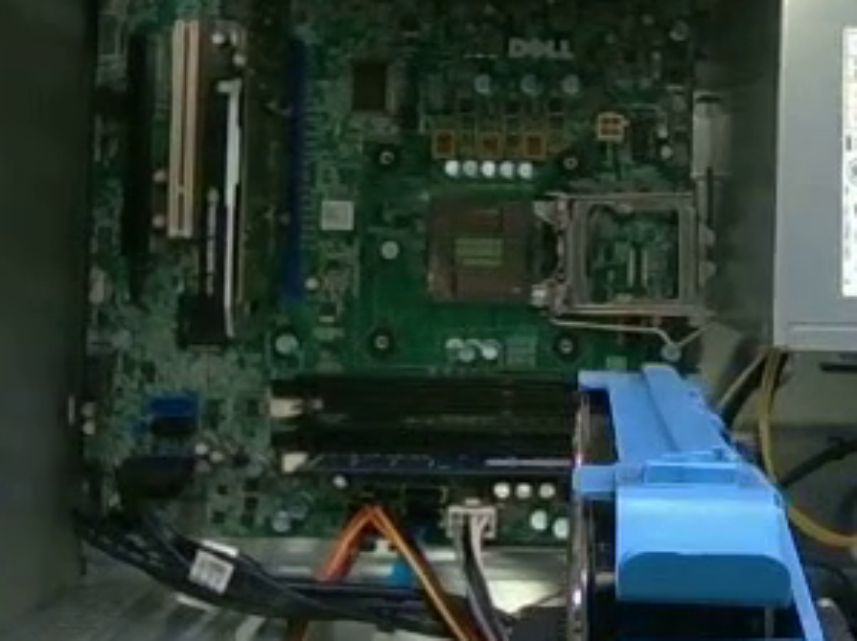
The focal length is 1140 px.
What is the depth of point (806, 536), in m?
0.46
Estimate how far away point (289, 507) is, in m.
0.46
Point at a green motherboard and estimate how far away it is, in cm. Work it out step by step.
Pixel: (389, 214)
Edge pixels: (92, 230), (701, 253)
Size in the image = √((701 − 92)² + (253 − 230)²) = 609 px
Physical size ≈ 24.5 cm
Depth = focal length × physical size / size in the image = 1140 × 24.5 / 609 = 45.9 cm
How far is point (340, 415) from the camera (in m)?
0.45
